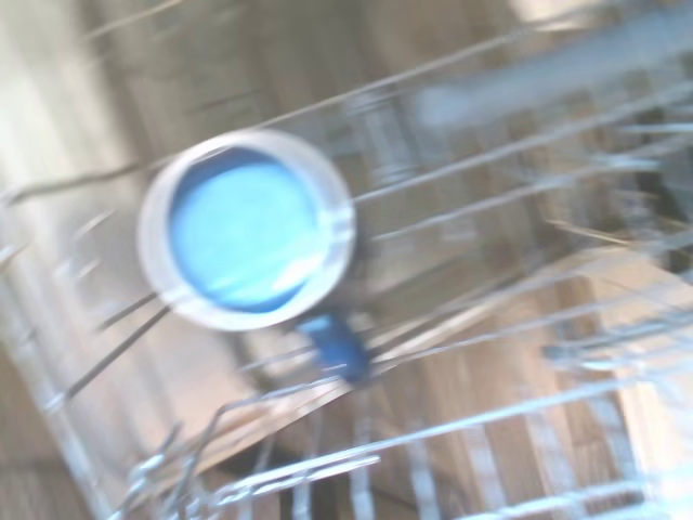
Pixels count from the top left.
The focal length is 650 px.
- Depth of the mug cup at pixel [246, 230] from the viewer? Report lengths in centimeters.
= 27.8
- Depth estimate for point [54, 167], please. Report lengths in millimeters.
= 448
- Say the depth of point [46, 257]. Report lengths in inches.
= 18.0
